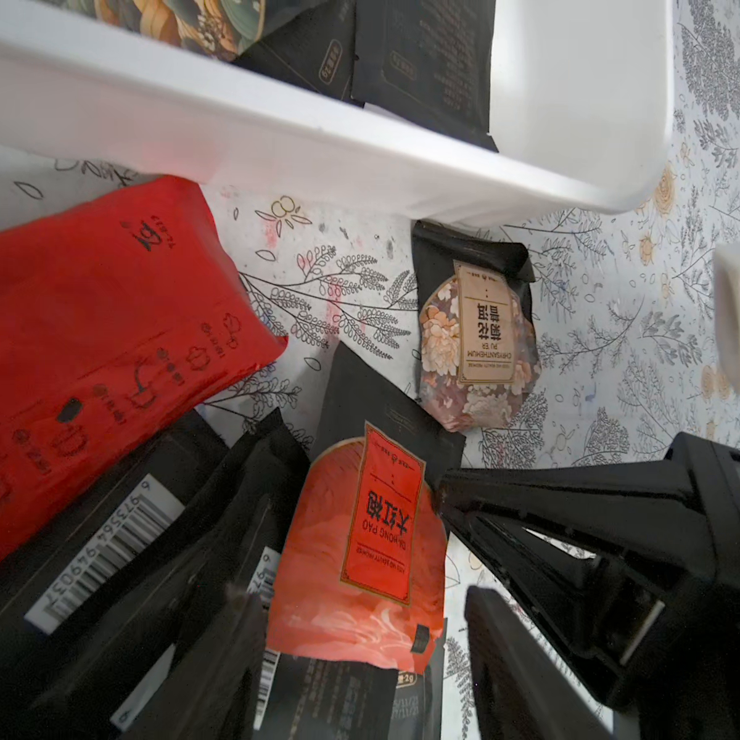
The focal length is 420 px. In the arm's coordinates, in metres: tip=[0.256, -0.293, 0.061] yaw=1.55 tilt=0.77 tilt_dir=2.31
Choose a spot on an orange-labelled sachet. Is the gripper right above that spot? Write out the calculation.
Orange-labelled sachet: pixel (361, 544)
Spot straight below the gripper: (306, 569)
Error right in the picture ≈ 0.022 m
Error up in the picture ≈ 0.001 m
Picture right, in the arm's axes = (cos(yaw), sin(yaw)) = (cos(1.55), sin(1.55)) = (0.021, 1.000)
Picture up, in the arm's axes = (-sin(yaw), cos(yaw)) = (-1.000, 0.021)
Move = error right × picture right + error up × picture up = 0.022 × (0.021, 1.000) + 0.001 × (-1.000, 0.021) = (-0.001, 0.022) m
Goal = tip + move = (0.256, -0.293) + (-0.001, 0.022) = (0.255, -0.271) m
Length of the move = √((-0.001)² + 0.022²) = 0.022 m
Lined up (within 0.02 m)? 0.022 ≥ 0.02, so no
